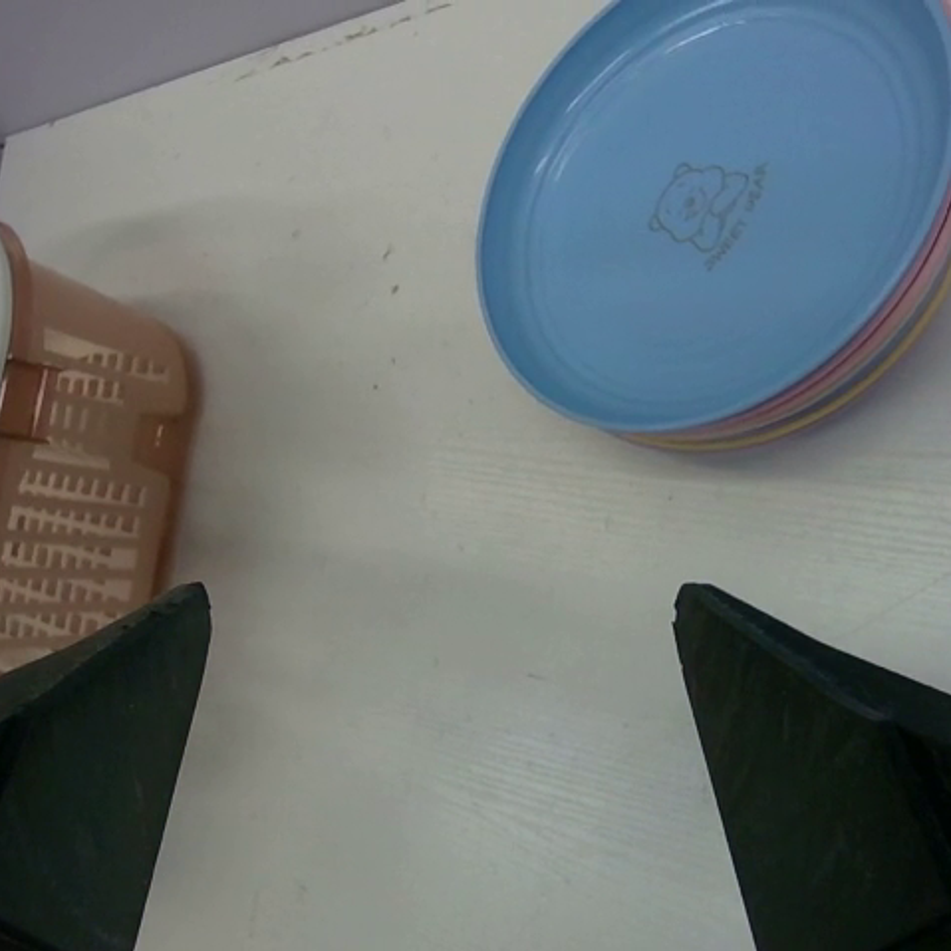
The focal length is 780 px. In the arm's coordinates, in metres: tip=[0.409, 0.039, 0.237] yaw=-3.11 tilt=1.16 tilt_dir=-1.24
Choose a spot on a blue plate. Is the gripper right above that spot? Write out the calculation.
Blue plate: at (717, 199)
Going straight down, the gripper lands at: (743, 633)
Error right in the picture ~ 0.022 m (measured in the arm's xy plane; from this camera angle, the point appears left of the landing spot)
Error up in the picture ~ 0.171 m
Picture right, in the arm's axes = (cos(yaw), sin(yaw)) = (cos(-3.11), sin(-3.11)) = (-1.000, -0.032)
Picture up, in the arm's axes = (-sin(yaw), cos(yaw)) = (0.032, -1.000)
Move = error right * picture right + error up * picture up = 0.022 * (-1.000, -0.032) + 0.171 * (0.032, -1.000) = (-0.017, -0.172) m
Target = tip + move = (0.409, 0.039) + (-0.017, -0.172) = (0.392, -0.133) m
Length of the move = sqrt((-0.017)**2 + (-0.172)**2) = 0.173 m
Lined up (within 0.02 m)? 0.173 >= 0.02, so no
